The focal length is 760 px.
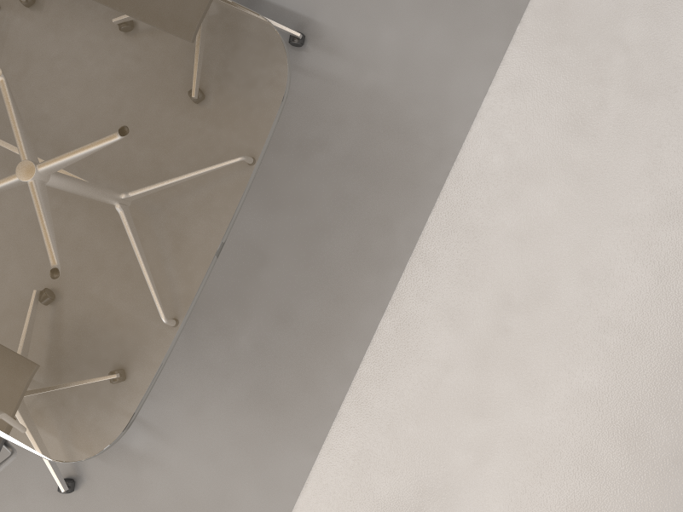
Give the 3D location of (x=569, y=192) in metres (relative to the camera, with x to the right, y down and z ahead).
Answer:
(0.78, -0.22, 2.54)

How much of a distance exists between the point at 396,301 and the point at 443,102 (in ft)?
2.37

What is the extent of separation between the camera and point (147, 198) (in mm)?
2058

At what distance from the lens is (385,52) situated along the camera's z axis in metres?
2.70

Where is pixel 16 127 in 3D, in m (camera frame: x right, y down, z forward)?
(-0.91, -0.36, 2.15)

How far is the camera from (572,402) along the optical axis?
2.49 metres

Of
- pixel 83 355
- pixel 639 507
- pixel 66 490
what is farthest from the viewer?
pixel 66 490

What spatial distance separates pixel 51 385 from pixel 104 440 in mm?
209

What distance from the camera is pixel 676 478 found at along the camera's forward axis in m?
2.41

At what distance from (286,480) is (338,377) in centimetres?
39

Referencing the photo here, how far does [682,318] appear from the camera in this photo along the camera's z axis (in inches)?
96.1

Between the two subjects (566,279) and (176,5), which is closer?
(176,5)

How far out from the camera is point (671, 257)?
2463 millimetres

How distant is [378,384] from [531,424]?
0.53 m

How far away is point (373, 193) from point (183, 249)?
862mm

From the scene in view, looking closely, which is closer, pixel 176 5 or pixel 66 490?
pixel 176 5

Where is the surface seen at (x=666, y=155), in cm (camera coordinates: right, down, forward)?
(109, -34, 249)

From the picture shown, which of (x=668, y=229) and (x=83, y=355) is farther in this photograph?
(x=668, y=229)

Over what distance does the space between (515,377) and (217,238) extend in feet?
3.76

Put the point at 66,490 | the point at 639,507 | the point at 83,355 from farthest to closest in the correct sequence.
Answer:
1. the point at 66,490
2. the point at 639,507
3. the point at 83,355

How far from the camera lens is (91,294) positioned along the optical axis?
207 centimetres

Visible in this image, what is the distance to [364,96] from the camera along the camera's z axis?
8.88 ft

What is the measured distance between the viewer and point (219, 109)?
204 centimetres
